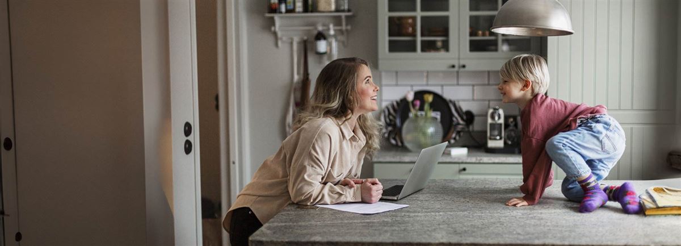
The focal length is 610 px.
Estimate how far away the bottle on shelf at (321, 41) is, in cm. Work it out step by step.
Endpoints: (318, 25), (320, 54)
Actual size ~ 19.6 cm
Size in pixels = sqrt((320 - 318)**2 + (54 - 25)**2) = 29 px
Distance = focal length * actual size / size in pixels = 610 * 19.6 / 29 = 412.3 cm
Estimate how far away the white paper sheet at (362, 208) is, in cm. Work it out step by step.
Endpoints: (326, 208), (406, 204)
Actual size ~ 24.9 cm
Size in pixels = sqrt((406 - 326)**2 + (208 - 204)**2) = 80 px
Distance = focal length * actual size / size in pixels = 610 * 24.9 / 80 = 189.9 cm
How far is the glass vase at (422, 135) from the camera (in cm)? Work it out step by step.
Endpoints: (401, 133), (443, 133)
Actual size ~ 26.3 cm
Size in pixels = 443 - 401 = 42 px
Distance = focal length * actual size / size in pixels = 610 * 26.3 / 42 = 382.0 cm
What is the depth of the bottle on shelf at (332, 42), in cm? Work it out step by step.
Endpoints: (333, 23), (333, 60)
Actual size ~ 24.4 cm
Size in pixels = 60 - 23 = 37 px
Distance = focal length * actual size / size in pixels = 610 * 24.4 / 37 = 402.3 cm
